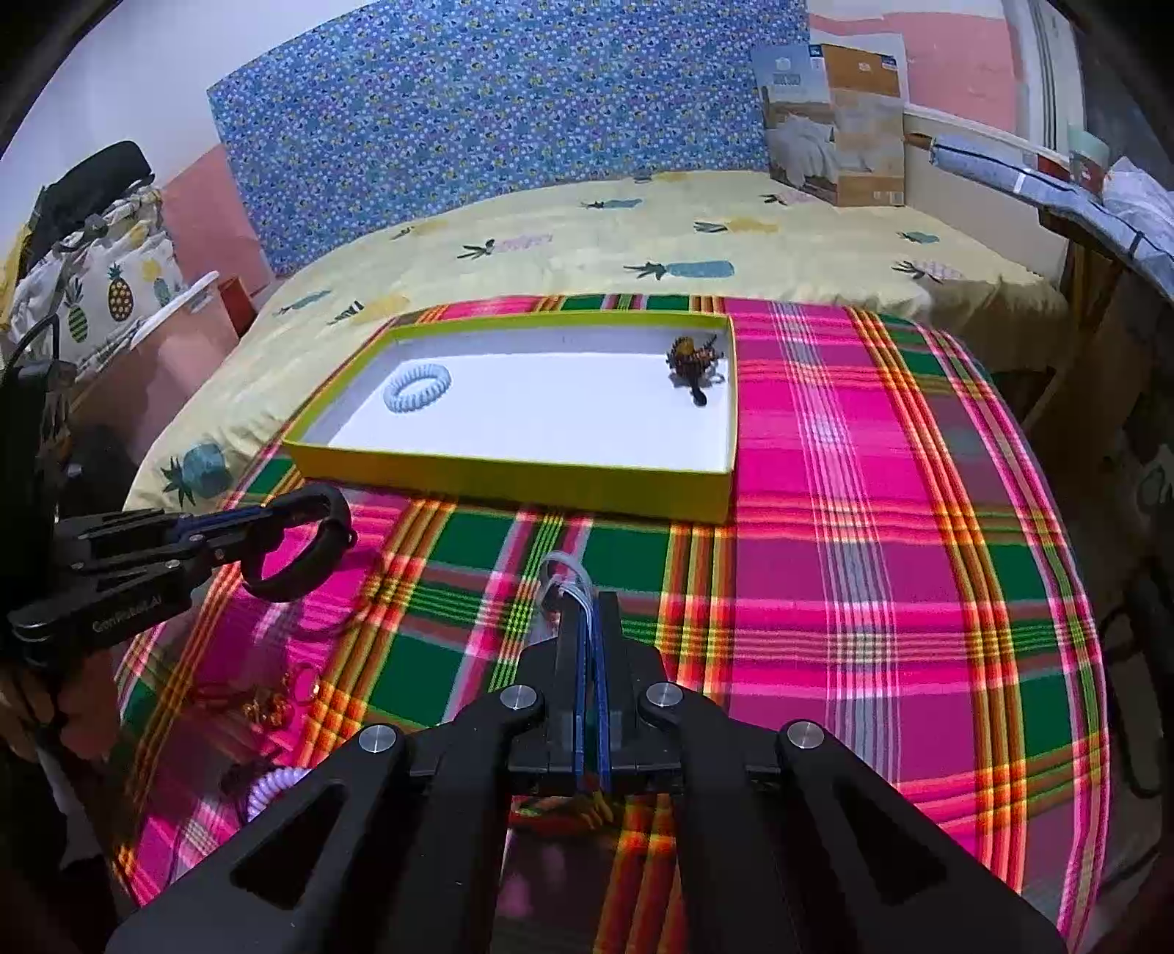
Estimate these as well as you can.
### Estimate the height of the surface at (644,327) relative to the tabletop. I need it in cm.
1.8

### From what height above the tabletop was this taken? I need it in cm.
16.7

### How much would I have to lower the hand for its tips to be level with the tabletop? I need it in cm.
4.7

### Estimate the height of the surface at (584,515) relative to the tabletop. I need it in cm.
0.0

